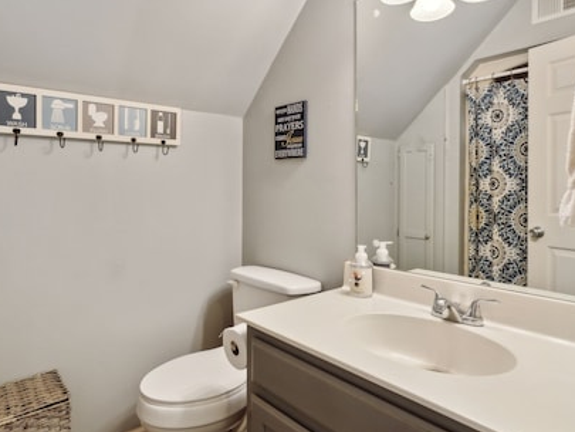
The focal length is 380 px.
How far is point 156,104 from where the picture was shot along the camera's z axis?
1.72 m

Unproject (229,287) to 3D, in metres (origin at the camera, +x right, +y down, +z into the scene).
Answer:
(-0.33, 0.39, 2.07)

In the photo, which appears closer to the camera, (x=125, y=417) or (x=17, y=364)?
(x=17, y=364)

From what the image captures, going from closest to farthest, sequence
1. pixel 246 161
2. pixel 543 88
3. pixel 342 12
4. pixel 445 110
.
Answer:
pixel 543 88 < pixel 445 110 < pixel 342 12 < pixel 246 161

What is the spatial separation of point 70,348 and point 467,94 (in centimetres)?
180

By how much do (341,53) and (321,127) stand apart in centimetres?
31

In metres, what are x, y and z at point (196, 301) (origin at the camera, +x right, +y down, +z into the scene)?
(-0.48, 0.44, 1.96)

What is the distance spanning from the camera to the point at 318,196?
5.50ft

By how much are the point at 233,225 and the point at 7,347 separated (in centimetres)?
113

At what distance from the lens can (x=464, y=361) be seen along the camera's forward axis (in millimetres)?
1113

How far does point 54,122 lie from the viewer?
1425 millimetres

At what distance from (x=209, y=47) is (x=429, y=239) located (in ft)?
3.96

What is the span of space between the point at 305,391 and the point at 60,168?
126 cm

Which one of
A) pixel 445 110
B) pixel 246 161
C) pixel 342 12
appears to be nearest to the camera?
pixel 445 110

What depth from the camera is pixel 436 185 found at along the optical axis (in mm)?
1330

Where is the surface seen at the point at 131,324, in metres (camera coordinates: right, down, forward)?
(-0.74, 0.51, 1.73)

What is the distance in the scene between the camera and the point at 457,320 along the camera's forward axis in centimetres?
117

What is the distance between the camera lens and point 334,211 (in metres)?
1.62

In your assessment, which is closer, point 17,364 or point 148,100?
point 17,364

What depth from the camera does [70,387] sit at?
1.57 metres

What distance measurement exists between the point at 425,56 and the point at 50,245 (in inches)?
63.2

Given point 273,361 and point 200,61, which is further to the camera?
point 200,61

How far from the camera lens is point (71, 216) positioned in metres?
1.51
